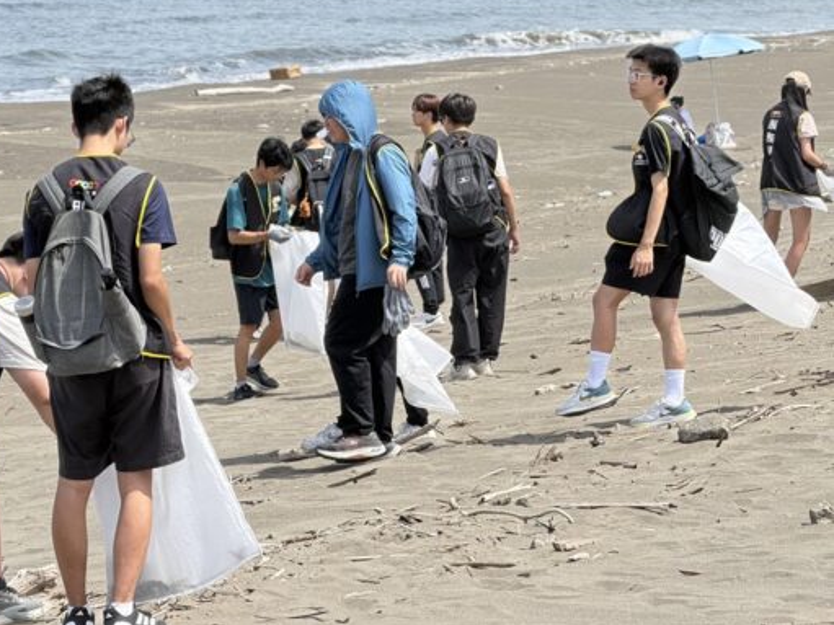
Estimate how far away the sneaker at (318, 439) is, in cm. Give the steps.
Edges: (301, 452), (339, 427)
Physical size parallel to the image plane ≈ 21.0 cm
Size in pixels = sqrt((339 - 301)^2 + (452 - 427)^2) = 45 px
Focal length ≈ 4050 px
Depth = focal length * physical size / size in pixels = 4050 * 21.0 / 45 = 1890.0 cm
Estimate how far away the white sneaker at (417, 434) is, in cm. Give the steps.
Edges: (394, 441), (434, 424)
Physical size parallel to the image plane ≈ 20.2 cm
Size in pixels = sqrt((434 - 394)^2 + (441 - 424)^2) = 43 px
Depth = focal length * physical size / size in pixels = 4050 * 20.2 / 43 = 1902.6 cm
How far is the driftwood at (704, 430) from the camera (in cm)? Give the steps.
Edges: (676, 432), (731, 430)
Physical size parallel to the image plane ≈ 24.4 cm
Size in pixels = sqrt((731 - 676)^2 + (432 - 430)^2) = 55 px
Depth = focal length * physical size / size in pixels = 4050 * 24.4 / 55 = 1796.7 cm
